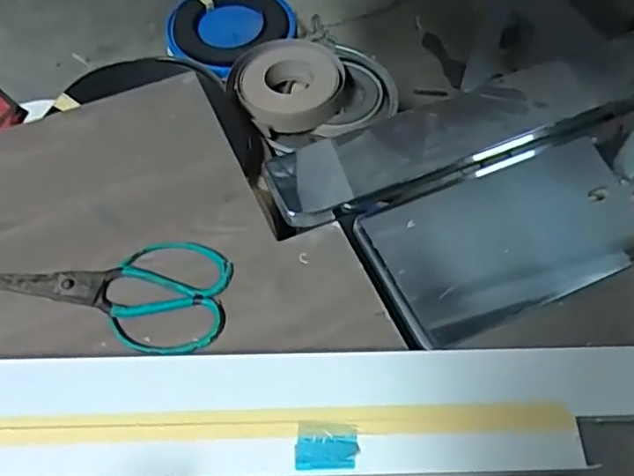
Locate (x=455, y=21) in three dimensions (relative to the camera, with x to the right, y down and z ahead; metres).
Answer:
(0.473, -0.738, 2.102)

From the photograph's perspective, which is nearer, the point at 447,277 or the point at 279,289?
the point at 279,289

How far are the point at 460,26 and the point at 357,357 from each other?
1.89m

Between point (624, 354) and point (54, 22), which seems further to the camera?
point (54, 22)

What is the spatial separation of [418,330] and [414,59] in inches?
59.04

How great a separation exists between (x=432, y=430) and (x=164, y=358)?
0.20 metres

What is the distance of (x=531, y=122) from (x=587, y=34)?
0.74m

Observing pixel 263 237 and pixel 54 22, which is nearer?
pixel 263 237

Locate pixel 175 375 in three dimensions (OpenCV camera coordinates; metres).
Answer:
(-0.101, 0.098, 0.440)

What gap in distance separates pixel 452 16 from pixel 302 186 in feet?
5.89

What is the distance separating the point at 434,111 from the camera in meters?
0.56

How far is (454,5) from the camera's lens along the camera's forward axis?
83.04 inches

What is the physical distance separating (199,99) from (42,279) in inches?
8.97

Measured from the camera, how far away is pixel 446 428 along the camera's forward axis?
1.368 feet

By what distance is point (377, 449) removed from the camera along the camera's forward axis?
41.1 centimetres

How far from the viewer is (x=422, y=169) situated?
53.1cm

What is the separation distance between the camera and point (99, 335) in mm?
472

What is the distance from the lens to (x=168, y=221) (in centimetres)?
53.0

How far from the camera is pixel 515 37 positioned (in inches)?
51.75

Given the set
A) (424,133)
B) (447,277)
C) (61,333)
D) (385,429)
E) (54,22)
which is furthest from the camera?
(54,22)

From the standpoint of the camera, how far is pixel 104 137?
1.873 ft

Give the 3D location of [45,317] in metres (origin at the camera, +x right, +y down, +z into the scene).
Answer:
(-0.210, 0.062, 0.476)

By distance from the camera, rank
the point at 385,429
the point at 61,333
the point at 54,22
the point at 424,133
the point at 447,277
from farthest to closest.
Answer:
1. the point at 54,22
2. the point at 447,277
3. the point at 424,133
4. the point at 61,333
5. the point at 385,429
